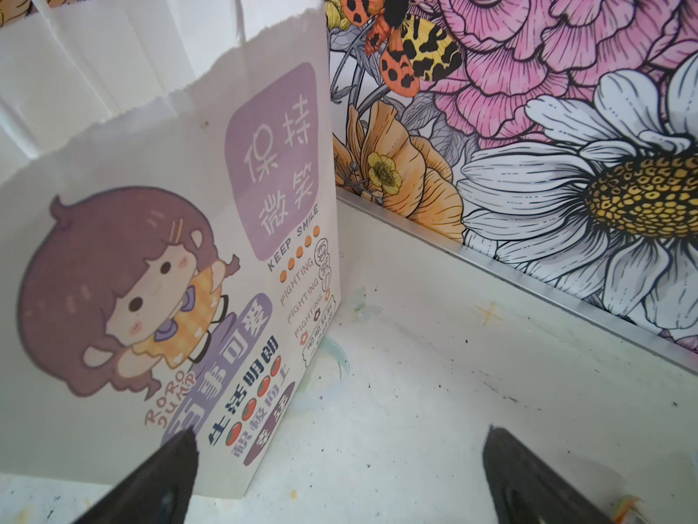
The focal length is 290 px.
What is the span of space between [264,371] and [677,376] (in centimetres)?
40.0

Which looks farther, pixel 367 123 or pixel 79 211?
pixel 367 123

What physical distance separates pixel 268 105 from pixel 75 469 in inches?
6.36

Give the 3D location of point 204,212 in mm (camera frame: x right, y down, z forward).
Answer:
(-64, -20, 128)

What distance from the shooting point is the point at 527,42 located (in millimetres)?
256

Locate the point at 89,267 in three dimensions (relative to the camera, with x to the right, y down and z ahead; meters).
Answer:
(-0.084, 0.002, 0.092)

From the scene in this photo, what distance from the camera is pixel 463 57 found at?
0.29 meters

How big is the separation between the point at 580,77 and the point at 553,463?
0.30 m

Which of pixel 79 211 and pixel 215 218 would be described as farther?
pixel 215 218

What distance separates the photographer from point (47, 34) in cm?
14.6

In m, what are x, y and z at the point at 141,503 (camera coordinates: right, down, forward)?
(-0.047, 0.051, 0.062)

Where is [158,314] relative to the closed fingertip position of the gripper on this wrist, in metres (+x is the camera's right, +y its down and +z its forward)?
(-0.076, -0.034, 0.028)

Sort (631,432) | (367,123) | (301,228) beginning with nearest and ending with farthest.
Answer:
(301,228) < (631,432) < (367,123)

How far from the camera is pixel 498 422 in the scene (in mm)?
275

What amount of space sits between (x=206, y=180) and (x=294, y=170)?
0.06m

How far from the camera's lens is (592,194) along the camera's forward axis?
29.3 cm

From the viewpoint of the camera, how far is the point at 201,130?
0.12 m

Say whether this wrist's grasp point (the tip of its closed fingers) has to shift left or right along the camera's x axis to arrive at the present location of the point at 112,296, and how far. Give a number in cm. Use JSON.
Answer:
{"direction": "left", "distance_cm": 8.0}

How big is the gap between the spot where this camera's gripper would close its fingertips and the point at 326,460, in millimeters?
205

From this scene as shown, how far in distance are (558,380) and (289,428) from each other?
0.27 meters

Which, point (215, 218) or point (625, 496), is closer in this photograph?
point (215, 218)

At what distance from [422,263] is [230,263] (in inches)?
11.17

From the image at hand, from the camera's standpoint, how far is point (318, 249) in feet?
0.80

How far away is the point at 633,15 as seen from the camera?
0.707ft

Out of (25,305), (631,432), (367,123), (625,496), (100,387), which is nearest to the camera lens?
(25,305)

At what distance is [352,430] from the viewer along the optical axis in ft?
0.90

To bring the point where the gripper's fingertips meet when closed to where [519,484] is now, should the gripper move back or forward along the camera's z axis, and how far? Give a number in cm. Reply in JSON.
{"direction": "back", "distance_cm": 1.9}
